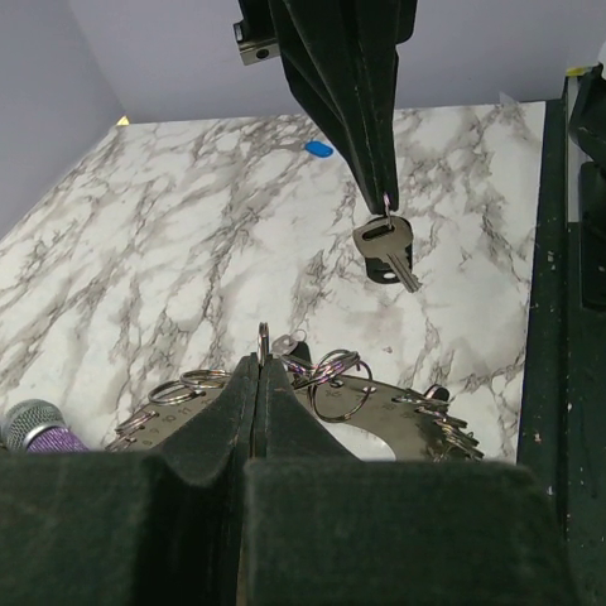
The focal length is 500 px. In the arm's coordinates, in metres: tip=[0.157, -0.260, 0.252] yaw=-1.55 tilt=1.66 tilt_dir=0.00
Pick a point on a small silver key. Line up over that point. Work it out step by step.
Small silver key: pixel (385, 239)
Where the gripper would land: (371, 594)
Error right in the image ≈ 0.046 m
Error up in the image ≈ 0.081 m
Image right, in the arm's axes = (cos(yaw), sin(yaw)) = (cos(-1.55), sin(-1.55)) = (0.021, -1.000)
Image up, in the arm's axes = (-sin(yaw), cos(yaw)) = (1.000, 0.021)
Move = error right × image right + error up × image up = 0.046 × (0.021, -1.000) + 0.081 × (1.000, 0.021) = (0.082, -0.044) m
Target = tip + move = (0.157, -0.260) + (0.082, -0.044) = (0.239, -0.304) m
Length of the move = √(0.082² + (-0.044)²) = 0.093 m
Lined up already (within 0.02 m)? 0.093 ≥ 0.02, so no
